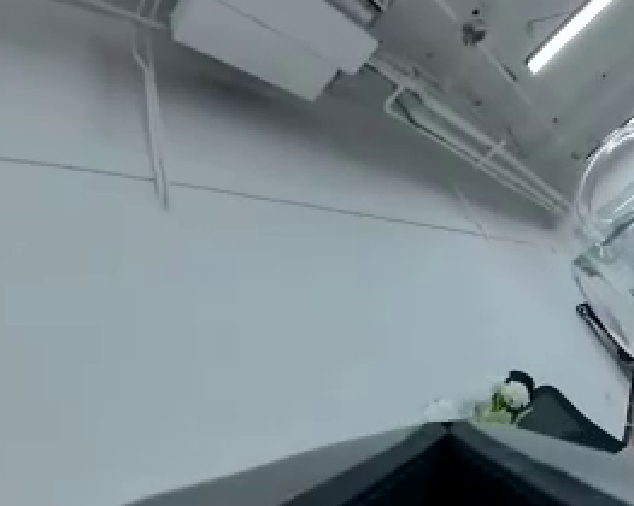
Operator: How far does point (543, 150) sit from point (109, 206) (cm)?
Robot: 505 cm
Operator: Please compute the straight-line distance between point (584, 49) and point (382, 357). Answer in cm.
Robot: 425 cm
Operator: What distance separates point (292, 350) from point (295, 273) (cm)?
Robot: 33 cm
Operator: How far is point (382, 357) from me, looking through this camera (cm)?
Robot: 134 cm
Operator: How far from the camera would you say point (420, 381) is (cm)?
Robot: 134 cm
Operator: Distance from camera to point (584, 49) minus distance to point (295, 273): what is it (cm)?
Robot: 166 cm
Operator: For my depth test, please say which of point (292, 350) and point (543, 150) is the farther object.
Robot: point (543, 150)
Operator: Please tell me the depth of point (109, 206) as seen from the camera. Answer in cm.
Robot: 115 cm
